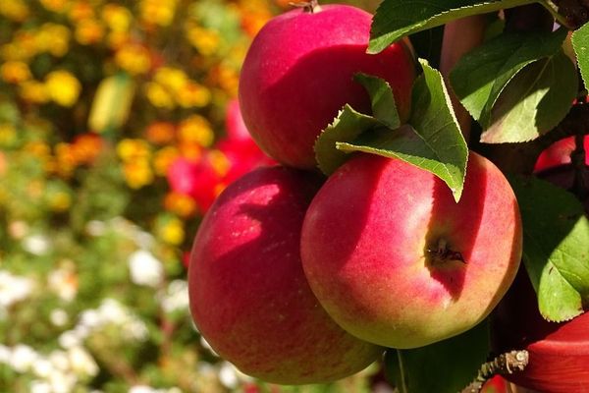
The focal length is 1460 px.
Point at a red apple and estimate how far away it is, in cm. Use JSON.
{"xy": [409, 249], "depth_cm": 46.3}
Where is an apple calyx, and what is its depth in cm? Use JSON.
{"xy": [444, 252], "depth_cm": 46.3}
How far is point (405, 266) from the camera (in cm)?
46.3
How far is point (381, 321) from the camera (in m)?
0.469
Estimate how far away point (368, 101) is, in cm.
49.5
